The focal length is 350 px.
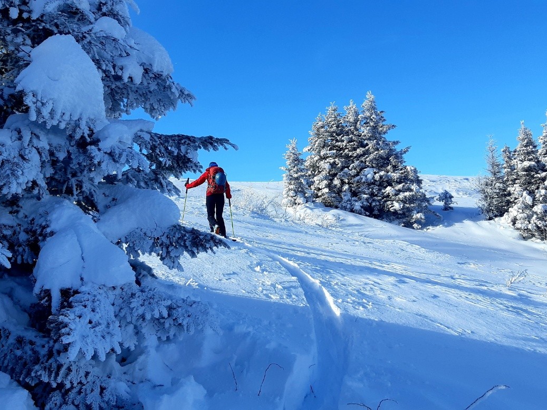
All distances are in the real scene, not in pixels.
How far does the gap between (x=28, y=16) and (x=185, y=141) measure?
72.4 inches

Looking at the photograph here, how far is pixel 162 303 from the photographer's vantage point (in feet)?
8.96

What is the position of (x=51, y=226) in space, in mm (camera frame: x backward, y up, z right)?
(-2769, -170, -1718)

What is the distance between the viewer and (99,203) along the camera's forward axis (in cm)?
353

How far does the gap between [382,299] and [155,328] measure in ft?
13.7

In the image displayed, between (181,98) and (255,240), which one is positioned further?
(255,240)

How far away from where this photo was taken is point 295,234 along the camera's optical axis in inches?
511

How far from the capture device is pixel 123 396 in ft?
8.45

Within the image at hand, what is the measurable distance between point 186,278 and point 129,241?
8.27ft

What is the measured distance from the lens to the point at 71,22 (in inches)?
141

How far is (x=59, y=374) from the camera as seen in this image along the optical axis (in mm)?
2288

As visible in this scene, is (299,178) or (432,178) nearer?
(299,178)

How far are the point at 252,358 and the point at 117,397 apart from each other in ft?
4.56

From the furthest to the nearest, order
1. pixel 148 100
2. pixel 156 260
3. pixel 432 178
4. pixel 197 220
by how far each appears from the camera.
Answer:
1. pixel 432 178
2. pixel 197 220
3. pixel 156 260
4. pixel 148 100

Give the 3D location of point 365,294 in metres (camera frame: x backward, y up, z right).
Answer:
(-6.01, -1.55, 1.60)

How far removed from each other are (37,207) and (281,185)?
47.9m

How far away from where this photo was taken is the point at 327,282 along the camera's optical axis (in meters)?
6.49

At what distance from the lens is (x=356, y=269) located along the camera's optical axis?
805 cm

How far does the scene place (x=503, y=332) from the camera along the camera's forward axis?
5016 millimetres

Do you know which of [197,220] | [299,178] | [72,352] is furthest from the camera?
[299,178]

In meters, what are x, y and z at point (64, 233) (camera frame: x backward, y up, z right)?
(-2.67, -0.21, -1.56)

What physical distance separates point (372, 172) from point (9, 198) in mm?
24020

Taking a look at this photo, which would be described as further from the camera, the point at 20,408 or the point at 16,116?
the point at 16,116
